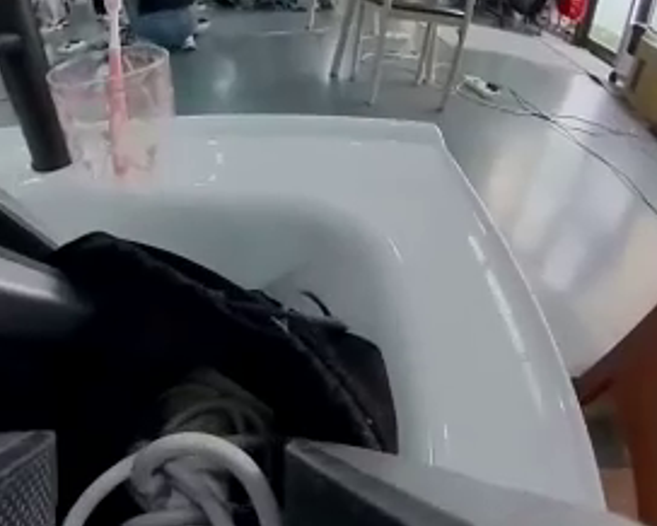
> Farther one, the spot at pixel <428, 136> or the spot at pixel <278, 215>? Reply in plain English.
the spot at pixel <428, 136>
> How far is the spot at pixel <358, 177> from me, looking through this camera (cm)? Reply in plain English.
Depth: 28.5 cm.
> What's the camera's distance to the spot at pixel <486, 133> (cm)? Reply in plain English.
Looks like 157.5 cm.
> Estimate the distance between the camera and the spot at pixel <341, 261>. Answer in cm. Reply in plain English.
Roughly 25.1 cm from the viewpoint.
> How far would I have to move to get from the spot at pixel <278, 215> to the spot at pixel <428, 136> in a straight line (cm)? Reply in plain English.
That's roughly 16.7 cm.
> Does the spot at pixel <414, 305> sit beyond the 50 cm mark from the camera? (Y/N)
N.
